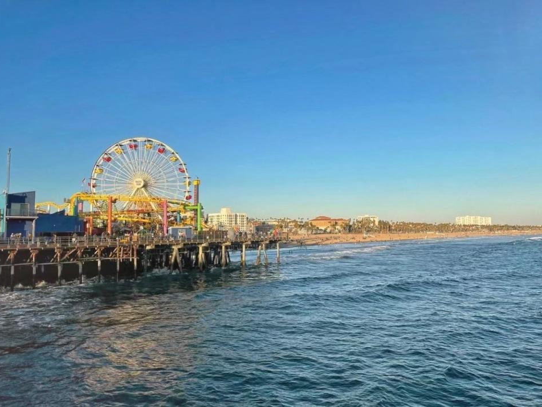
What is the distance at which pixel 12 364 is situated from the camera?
58.2 ft

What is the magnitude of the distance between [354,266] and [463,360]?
46337 millimetres

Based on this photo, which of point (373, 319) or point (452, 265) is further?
point (452, 265)

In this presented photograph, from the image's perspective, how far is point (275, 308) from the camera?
3103 cm

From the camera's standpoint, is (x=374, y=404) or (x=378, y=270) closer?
(x=374, y=404)

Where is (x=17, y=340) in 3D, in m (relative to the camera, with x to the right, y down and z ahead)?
(-13.39, 7.25, 21.12)

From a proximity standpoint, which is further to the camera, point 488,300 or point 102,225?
point 102,225

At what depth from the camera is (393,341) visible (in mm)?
21965

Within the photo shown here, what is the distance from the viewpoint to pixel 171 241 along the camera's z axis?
164 feet

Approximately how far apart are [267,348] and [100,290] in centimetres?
2329

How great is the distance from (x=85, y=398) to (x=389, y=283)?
117 ft

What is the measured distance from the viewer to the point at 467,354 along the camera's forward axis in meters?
19.9

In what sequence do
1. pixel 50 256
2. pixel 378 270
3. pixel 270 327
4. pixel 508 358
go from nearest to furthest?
1. pixel 508 358
2. pixel 270 327
3. pixel 50 256
4. pixel 378 270

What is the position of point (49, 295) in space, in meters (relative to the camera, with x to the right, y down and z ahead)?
(-19.19, 8.03, 34.64)

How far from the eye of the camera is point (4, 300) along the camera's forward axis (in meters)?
32.3

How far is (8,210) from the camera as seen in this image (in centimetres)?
4500

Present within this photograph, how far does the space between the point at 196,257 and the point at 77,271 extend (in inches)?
691

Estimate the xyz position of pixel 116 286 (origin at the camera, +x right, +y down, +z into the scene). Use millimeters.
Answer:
(-15639, 8440, 40432)

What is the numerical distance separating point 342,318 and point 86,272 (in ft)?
110

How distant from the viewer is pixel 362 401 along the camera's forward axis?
1453 centimetres

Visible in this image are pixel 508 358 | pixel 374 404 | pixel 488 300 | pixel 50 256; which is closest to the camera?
pixel 374 404

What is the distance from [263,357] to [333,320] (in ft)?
29.1

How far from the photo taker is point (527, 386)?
16035mm
